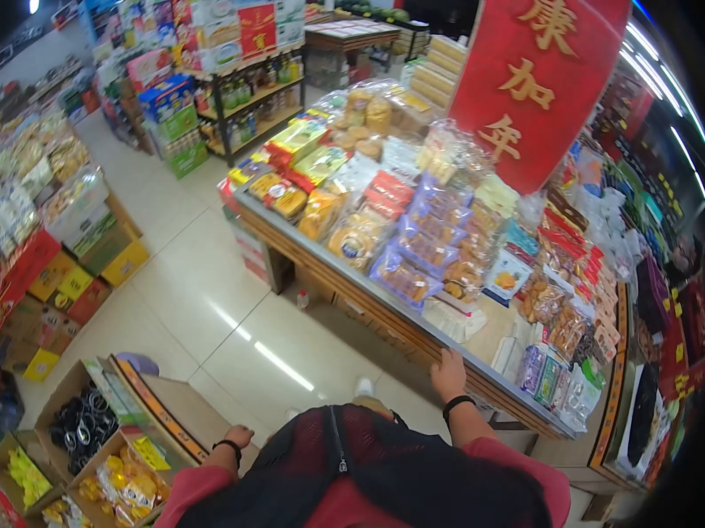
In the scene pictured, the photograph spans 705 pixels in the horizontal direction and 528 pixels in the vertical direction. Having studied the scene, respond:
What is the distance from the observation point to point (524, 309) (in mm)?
822

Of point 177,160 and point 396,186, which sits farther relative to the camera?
point 177,160

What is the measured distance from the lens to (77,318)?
3.181 feet

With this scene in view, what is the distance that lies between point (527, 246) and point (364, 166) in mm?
659

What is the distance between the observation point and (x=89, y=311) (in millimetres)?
1048

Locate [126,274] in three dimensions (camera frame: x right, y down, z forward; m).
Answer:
(-1.369, 0.075, 1.235)

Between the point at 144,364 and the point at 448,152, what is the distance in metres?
1.644

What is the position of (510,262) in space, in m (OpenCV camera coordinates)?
(0.532, -0.004, 0.797)

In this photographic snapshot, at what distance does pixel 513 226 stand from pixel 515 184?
20.2 centimetres

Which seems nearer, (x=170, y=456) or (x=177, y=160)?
(x=170, y=456)

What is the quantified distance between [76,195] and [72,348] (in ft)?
3.270

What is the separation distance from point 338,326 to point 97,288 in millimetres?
1496

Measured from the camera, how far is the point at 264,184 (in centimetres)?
81.2

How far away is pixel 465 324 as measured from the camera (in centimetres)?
79.5

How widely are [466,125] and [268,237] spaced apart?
0.883 metres

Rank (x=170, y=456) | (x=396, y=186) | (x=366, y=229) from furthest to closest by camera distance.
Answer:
(x=396, y=186)
(x=366, y=229)
(x=170, y=456)

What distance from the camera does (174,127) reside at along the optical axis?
1.371 meters

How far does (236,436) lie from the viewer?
515 mm

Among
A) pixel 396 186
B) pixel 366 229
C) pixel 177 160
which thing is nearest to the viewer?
pixel 366 229

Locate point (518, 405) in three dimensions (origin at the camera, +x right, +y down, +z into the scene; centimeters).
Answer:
(57.1, 45.8, 68.4)

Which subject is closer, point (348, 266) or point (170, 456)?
point (170, 456)

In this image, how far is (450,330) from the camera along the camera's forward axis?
0.773 meters

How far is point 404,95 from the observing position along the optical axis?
3.472 feet
